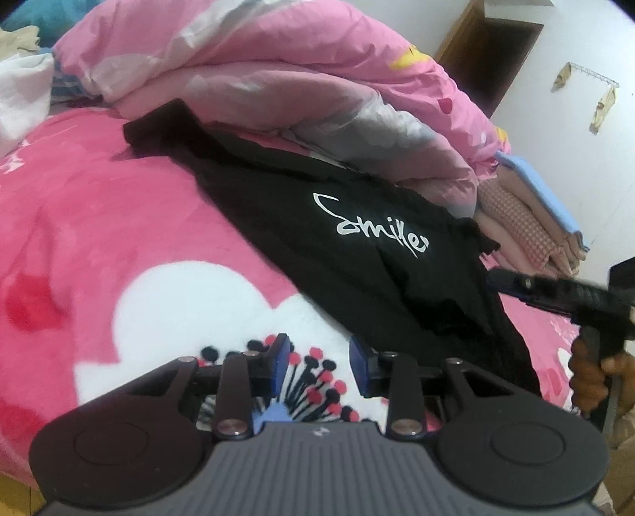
* **shallower of the pink quilt at (278, 76) and the black shirt at (357, 254):** The black shirt.
* **the pink blanket at (99, 222) observed depth:** 17.7cm.
* **camera proximity pixel (223, 124) vs pixel (258, 377):** Pixel (258, 377).
